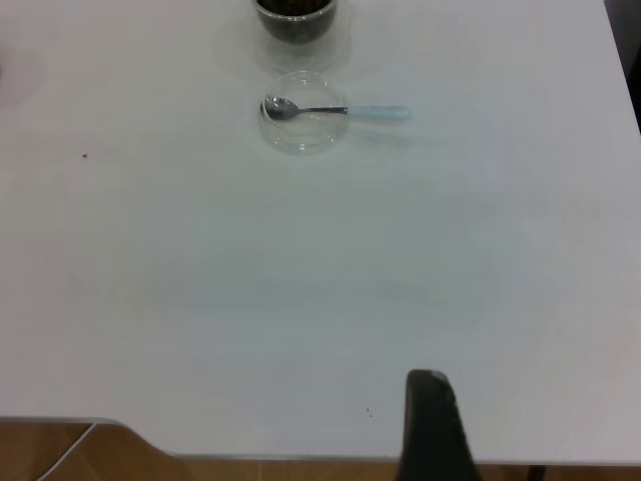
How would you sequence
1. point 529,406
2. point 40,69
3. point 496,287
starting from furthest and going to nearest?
point 40,69, point 496,287, point 529,406

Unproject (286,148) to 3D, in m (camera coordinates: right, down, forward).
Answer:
(-0.026, -0.091, 0.566)

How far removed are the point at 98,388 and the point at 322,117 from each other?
309 mm

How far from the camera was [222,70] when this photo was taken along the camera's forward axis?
2.014 ft

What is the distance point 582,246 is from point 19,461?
1225mm

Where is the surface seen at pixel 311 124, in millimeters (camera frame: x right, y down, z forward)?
(-3, -115, 577)

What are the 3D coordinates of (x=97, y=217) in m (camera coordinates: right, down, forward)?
(-0.192, -0.025, 0.542)

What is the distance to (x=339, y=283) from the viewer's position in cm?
50.1

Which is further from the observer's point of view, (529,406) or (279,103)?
(279,103)

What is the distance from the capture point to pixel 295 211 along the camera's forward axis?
53.4cm

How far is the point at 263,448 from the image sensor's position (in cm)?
44.5

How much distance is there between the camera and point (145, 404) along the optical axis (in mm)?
464

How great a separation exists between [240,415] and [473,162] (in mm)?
296

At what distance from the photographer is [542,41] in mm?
609

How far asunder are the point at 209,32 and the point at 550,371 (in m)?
0.462

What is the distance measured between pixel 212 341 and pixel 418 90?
12.10 inches

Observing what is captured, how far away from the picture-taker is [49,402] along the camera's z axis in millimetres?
469

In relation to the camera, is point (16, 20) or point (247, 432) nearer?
point (247, 432)

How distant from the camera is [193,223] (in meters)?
0.534

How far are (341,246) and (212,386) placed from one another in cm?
15.5

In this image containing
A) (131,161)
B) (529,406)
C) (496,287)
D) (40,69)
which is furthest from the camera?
(40,69)

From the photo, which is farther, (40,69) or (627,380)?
(40,69)

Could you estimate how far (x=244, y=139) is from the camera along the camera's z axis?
0.573 m
